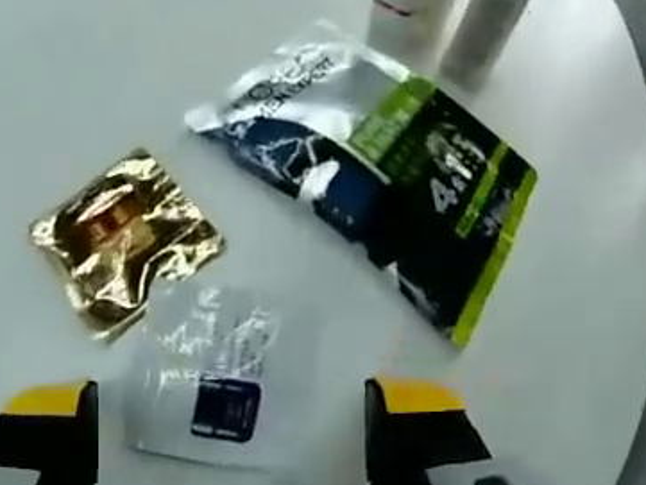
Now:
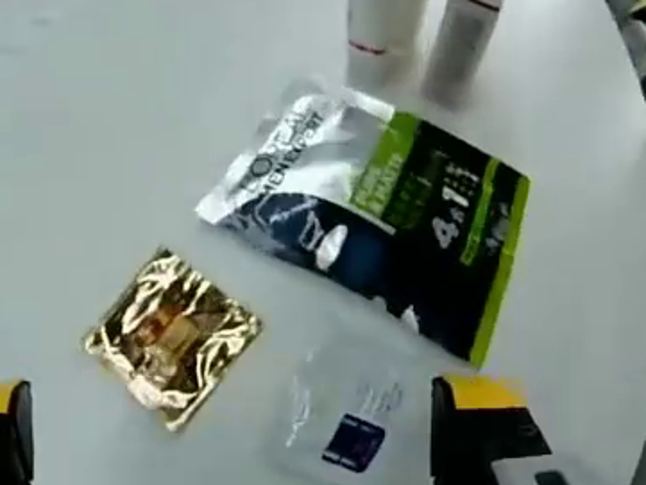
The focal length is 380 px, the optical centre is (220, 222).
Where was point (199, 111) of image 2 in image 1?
[210, 36]
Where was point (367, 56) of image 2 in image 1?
[392, 17]
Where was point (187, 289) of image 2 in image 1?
[155, 190]
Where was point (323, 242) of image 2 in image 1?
[310, 173]
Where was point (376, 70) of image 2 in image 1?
[398, 38]
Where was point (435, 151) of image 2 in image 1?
[444, 121]
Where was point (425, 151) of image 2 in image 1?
[433, 117]
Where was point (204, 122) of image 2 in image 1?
[213, 46]
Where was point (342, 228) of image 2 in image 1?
[334, 164]
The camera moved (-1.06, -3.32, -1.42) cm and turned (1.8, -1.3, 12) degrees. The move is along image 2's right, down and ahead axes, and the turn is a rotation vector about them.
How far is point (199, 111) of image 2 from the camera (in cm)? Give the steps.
Same point in image 1: (210, 36)
Lens distortion: too large to triangulate
Estimated depth ≈ 22.3 cm
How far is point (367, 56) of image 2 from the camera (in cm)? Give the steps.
Same point in image 1: (392, 17)
Lens distortion: too large to triangulate
Estimated depth ≈ 19.2 cm
